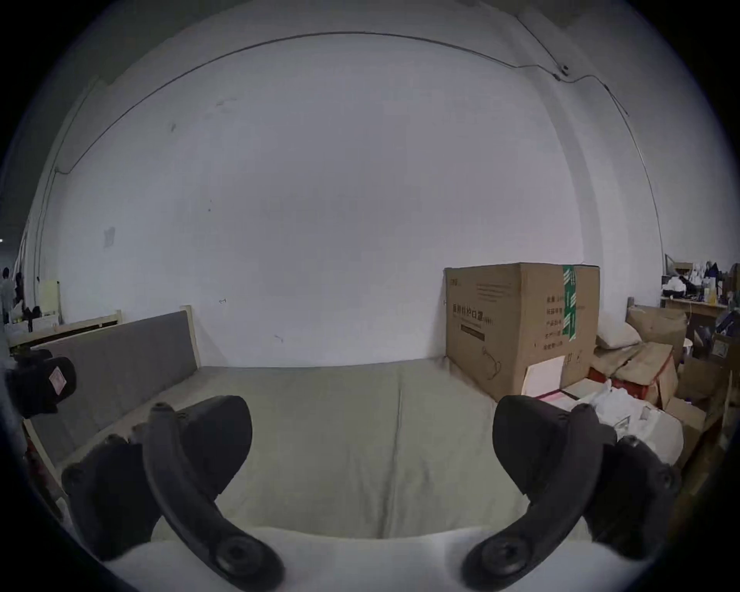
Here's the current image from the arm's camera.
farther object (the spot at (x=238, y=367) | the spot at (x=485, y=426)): the spot at (x=238, y=367)
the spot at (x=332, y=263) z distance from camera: 110.6 centimeters
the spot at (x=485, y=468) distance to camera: 36.8 centimeters
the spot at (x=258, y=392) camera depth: 81.4 centimeters
